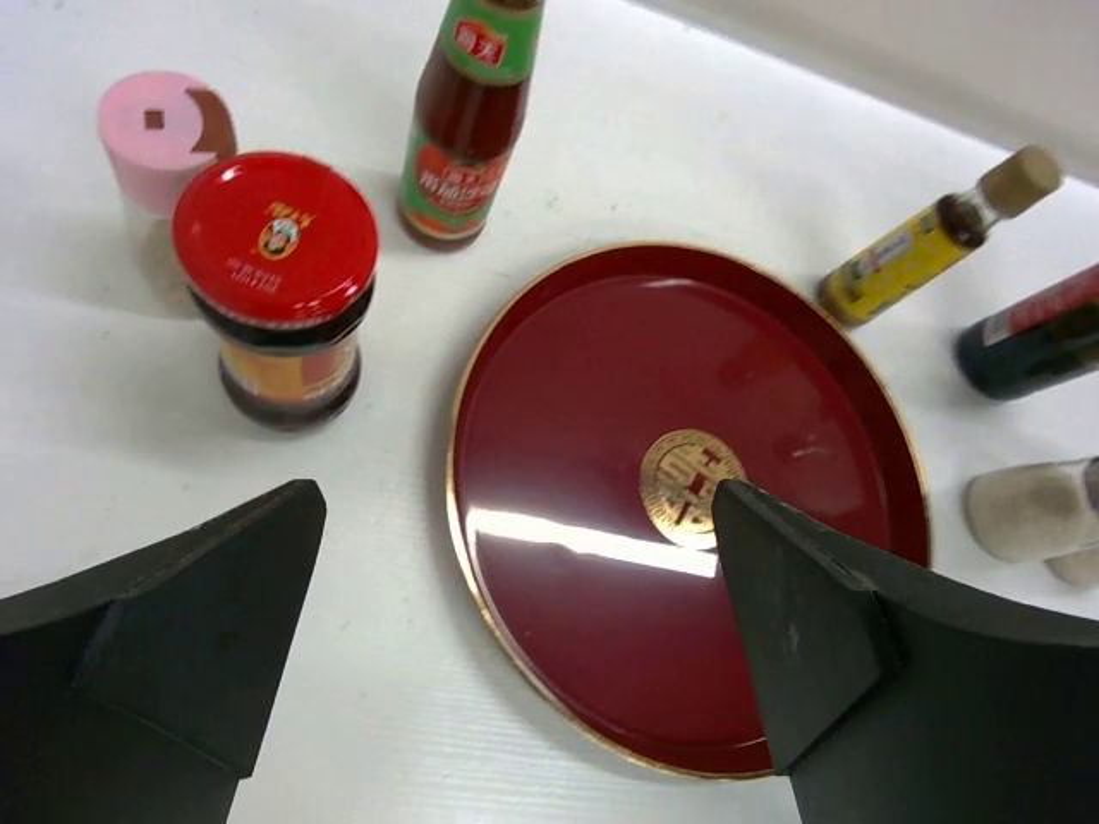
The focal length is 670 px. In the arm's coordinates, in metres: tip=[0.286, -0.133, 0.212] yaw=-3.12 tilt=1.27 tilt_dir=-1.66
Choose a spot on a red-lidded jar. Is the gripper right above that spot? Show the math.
Red-lidded jar: pixel (277, 236)
Spot straight below the gripper: (393, 596)
Offset right in the image ≈ -0.064 m
Offset up in the image ≈ 0.101 m
Image right, in the arm's axes = (cos(yaw), sin(yaw)) = (cos(-3.12), sin(-3.12)) = (-1.000, -0.022)
Image up, in the arm's axes = (-sin(yaw), cos(yaw)) = (0.022, -1.000)
Move = offset right * image right + offset up * image up = -0.064 * (-1.000, -0.022) + 0.101 * (0.022, -1.000) = (0.066, -0.100) m
Goal = tip + move = (0.286, -0.133) + (0.066, -0.100) = (0.352, -0.233) m
Length of the move = sqrt(0.066^2 + (-0.100)^2) = 0.120 m
Lined up (within 0.02 m)? 0.120 >= 0.02, so no
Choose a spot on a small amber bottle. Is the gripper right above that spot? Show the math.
Small amber bottle: pixel (952, 227)
Spot straight below the gripper: (393, 596)
Offset right in the image ≈ 0.288 m
Offset up in the image ≈ 0.203 m
Image right, in the arm's axes = (cos(yaw), sin(yaw)) = (cos(-3.12), sin(-3.12)) = (-1.000, -0.022)
Image up, in the arm's axes = (-sin(yaw), cos(yaw)) = (0.022, -1.000)
Move = offset right * image right + offset up * image up = 0.288 * (-1.000, -0.022) + 0.203 * (0.022, -1.000) = (-0.284, -0.209) m
Goal = tip + move = (0.286, -0.133) + (-0.284, -0.209) = (0.002, -0.342) m
Length of the move = sqrt((-0.284)^2 + (-0.209)^2) = 0.353 m
Lined up (within 0.02 m)? 0.353 >= 0.02, so no
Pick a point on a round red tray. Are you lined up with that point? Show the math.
Round red tray: pixel (649, 373)
Spot straight below the gripper: (393, 596)
Offset right in the image ≈ 0.143 m
Offset up in the image ≈ 0.136 m
Image right, in the arm's axes = (cos(yaw), sin(yaw)) = (cos(-3.12), sin(-3.12)) = (-1.000, -0.022)
Image up, in the arm's axes = (-sin(yaw), cos(yaw)) = (0.022, -1.000)
Move = offset right * image right + offset up * image up = 0.143 * (-1.000, -0.022) + 0.136 * (0.022, -1.000) = (-0.140, -0.139) m
Goal = tip + move = (0.286, -0.133) + (-0.140, -0.139) = (0.146, -0.272) m
Length of the move = sqrt((-0.140)^2 + (-0.139)^2) = 0.197 m
Lined up (within 0.02 m)? 0.197 >= 0.02, so no
